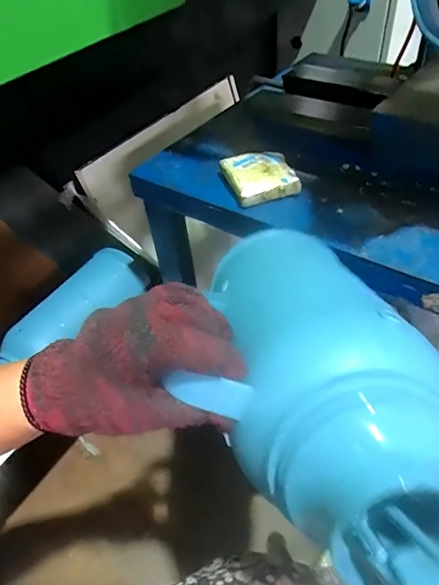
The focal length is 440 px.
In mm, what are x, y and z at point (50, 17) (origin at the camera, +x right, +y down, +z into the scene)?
(-154, -252, 405)

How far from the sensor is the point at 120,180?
923mm

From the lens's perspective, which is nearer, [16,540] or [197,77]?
[16,540]

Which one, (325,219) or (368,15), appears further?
(368,15)

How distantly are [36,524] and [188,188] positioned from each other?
0.704 metres

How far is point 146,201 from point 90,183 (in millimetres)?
222

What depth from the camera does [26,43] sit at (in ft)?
1.432

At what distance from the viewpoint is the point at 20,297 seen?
1.018 m

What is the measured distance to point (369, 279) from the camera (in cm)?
52.0

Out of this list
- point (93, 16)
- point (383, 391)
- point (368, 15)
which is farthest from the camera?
point (368, 15)

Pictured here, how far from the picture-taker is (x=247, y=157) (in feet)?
2.030

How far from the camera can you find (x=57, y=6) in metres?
0.402

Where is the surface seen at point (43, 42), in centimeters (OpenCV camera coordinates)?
(-17.9, -25.5, 45.2)

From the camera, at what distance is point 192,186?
2.175ft

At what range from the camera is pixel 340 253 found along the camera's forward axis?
51.5cm

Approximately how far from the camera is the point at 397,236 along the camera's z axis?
53.0cm

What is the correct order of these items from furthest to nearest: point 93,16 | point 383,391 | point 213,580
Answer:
1. point 93,16
2. point 213,580
3. point 383,391

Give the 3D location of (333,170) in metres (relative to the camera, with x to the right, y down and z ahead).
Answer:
(0.161, -0.172, 0.622)

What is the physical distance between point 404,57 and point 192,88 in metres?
0.450

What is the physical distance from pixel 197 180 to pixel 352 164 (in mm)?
224

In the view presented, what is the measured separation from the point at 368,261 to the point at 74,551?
29.49 inches

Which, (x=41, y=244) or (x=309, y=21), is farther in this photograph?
(x=309, y=21)

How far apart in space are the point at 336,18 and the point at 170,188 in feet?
2.789
